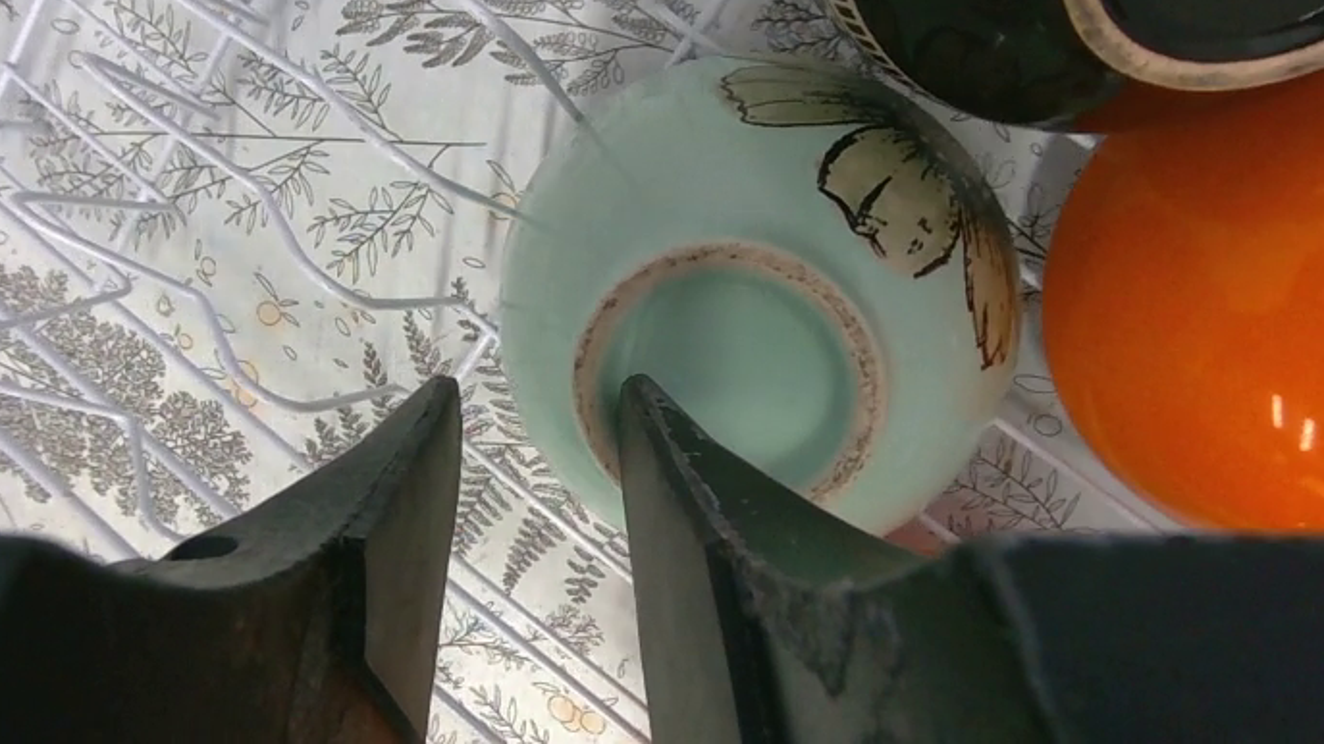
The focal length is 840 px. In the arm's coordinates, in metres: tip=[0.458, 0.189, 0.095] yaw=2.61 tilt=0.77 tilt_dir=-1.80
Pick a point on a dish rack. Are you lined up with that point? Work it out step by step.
Dish rack: pixel (43, 214)
Where the gripper would land, going straight down: (554, 378)
Error right in the image ~ -0.209 m
Error up in the image ~ 0.024 m
Image right, in the arm's axes = (cos(yaw), sin(yaw)) = (cos(2.61), sin(2.61)) = (-0.862, 0.507)
Image up, in the arm's axes = (-sin(yaw), cos(yaw)) = (-0.507, -0.862)
Move = error right * image right + error up * image up = -0.209 * (-0.862, 0.507) + 0.024 * (-0.507, -0.862) = (0.168, -0.127) m
Target = tip + move = (0.458, 0.189) + (0.168, -0.127) = (0.626, 0.062) m
Length of the move = sqrt(0.168**2 + (-0.127)**2) = 0.211 m
Lined up (within 0.02 m)? 0.211 >= 0.02, so no
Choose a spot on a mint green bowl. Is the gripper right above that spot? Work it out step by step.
Mint green bowl: pixel (764, 257)
Where the gripper would land, going straight down: (554, 378)
Error right in the image ~ 0.038 m
Error up in the image ~ 0.025 m
Image right, in the arm's axes = (cos(yaw), sin(yaw)) = (cos(2.61), sin(2.61)) = (-0.862, 0.507)
Image up, in the arm's axes = (-sin(yaw), cos(yaw)) = (-0.507, -0.862)
Move = error right * image right + error up * image up = 0.038 * (-0.862, 0.507) + 0.025 * (-0.507, -0.862) = (-0.045, -0.002) m
Target = tip + move = (0.458, 0.189) + (-0.045, -0.002) = (0.413, 0.187) m
Length of the move = sqrt((-0.045)**2 + (-0.002)**2) = 0.045 m
Lined up (within 0.02 m)? 0.045 >= 0.02, so no
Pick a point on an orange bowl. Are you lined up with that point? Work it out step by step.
Orange bowl: pixel (1172, 184)
Where the gripper would land, going straight down: (554, 378)
Error right in the image ~ 0.107 m
Error up in the image ~ 0.036 m
Image right, in the arm's axes = (cos(yaw), sin(yaw)) = (cos(2.61), sin(2.61)) = (-0.862, 0.507)
Image up, in the arm's axes = (-sin(yaw), cos(yaw)) = (-0.507, -0.862)
Move = error right * image right + error up * image up = 0.107 * (-0.862, 0.507) + 0.036 * (-0.507, -0.862) = (-0.110, 0.023) m
Target = tip + move = (0.458, 0.189) + (-0.110, 0.023) = (0.348, 0.212) m
Length of the move = sqrt((-0.110)**2 + 0.023**2) = 0.112 m
Lined up (within 0.02 m)? 0.112 >= 0.02, so no
